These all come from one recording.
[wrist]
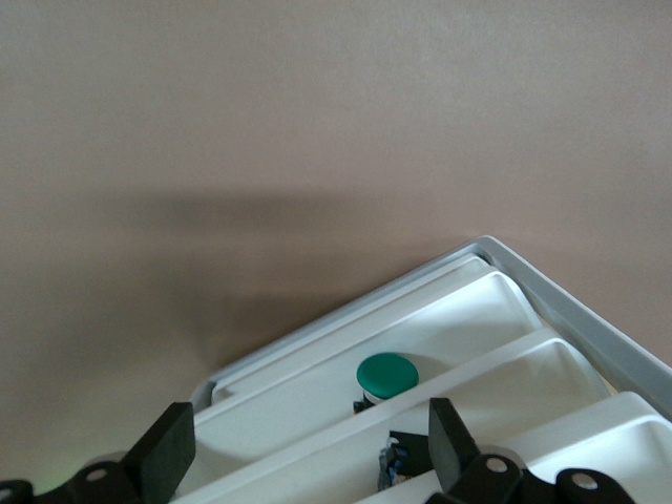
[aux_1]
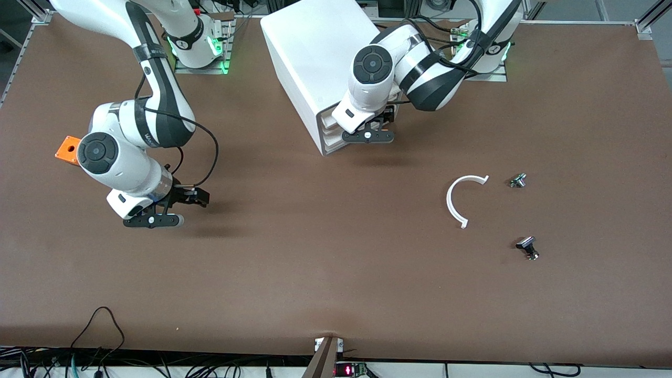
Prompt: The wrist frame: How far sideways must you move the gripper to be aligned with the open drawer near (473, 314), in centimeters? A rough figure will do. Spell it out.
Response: nine centimetres to the right

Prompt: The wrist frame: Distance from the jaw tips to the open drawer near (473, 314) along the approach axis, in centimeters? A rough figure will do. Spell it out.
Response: nine centimetres

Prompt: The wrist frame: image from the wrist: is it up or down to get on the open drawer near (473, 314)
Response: up

